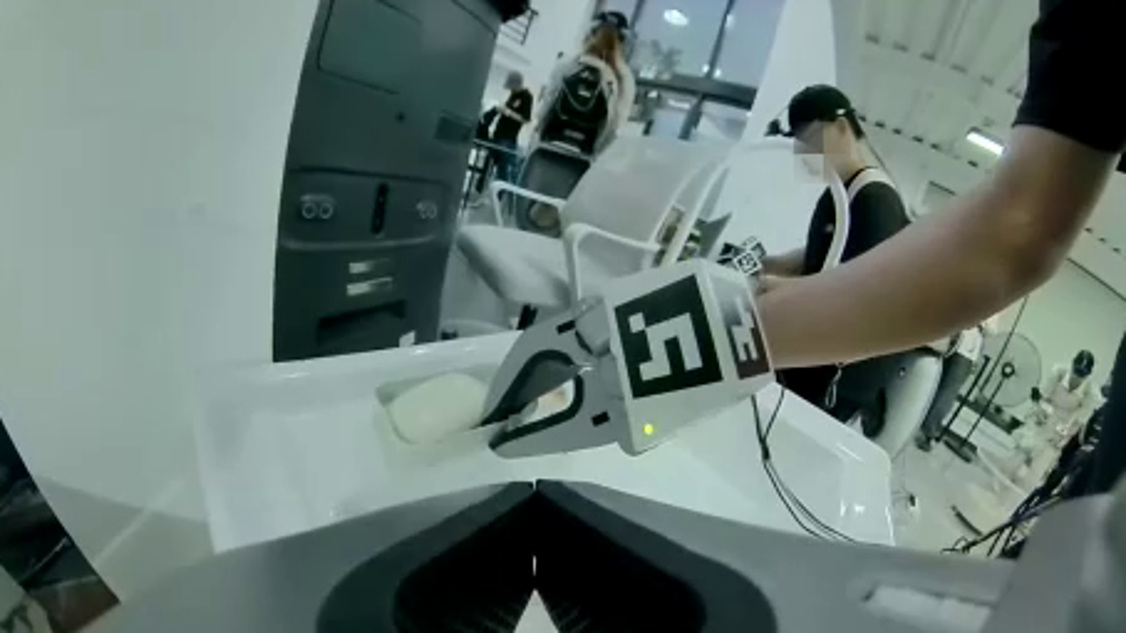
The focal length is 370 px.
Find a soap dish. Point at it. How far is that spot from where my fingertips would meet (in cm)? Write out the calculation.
Where the fingertips would meet: at (563, 460), depth ≈ 11.0 cm
Soap dish: at (440, 405), depth ≈ 26.8 cm
Ahead = object depth − fingertip depth = 26.8 − 11.0 = 15.8 cm
Right of the fingertips ≈ -8.1 cm
Down from the fingertips ≈ 3.4 cm
Distance = √(ahead² + right² + down²) = √(15.8² + (-8.1)² + 3.4²) = 18.1 cm
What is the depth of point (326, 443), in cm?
22.1
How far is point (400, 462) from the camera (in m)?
0.238
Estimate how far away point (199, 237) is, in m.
0.181
